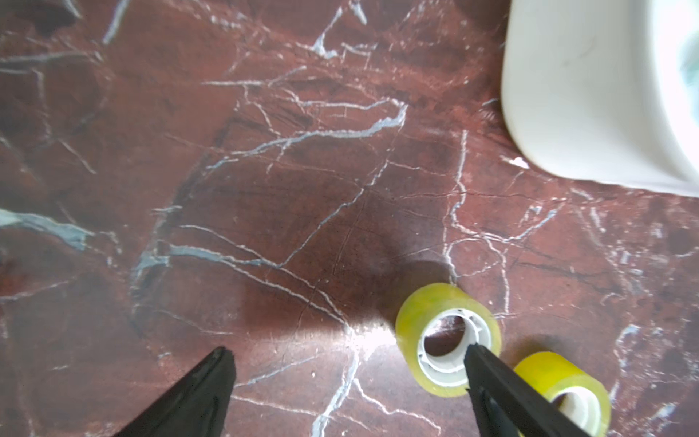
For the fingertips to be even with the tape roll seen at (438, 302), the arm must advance 22 millimeters.
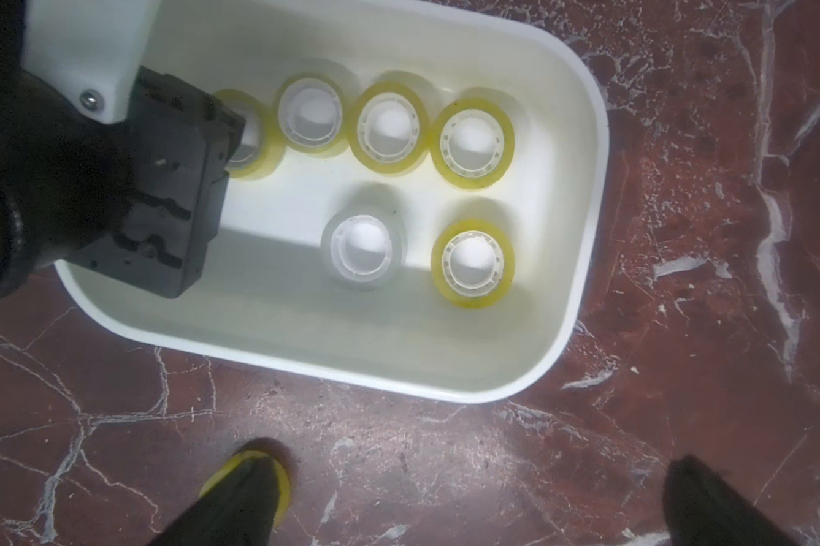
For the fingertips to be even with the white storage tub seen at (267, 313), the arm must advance 128 millimeters.
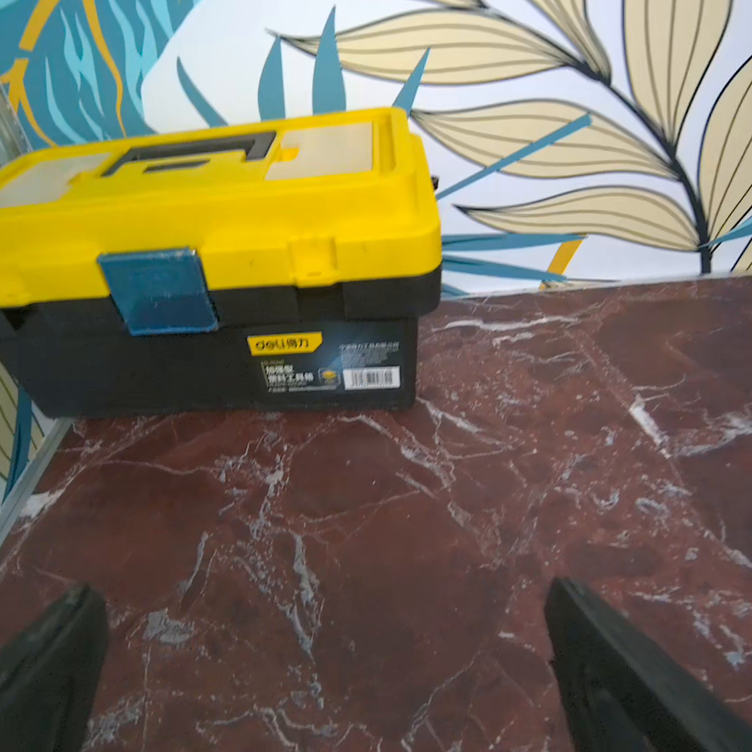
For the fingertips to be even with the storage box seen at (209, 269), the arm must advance 207 millimeters.
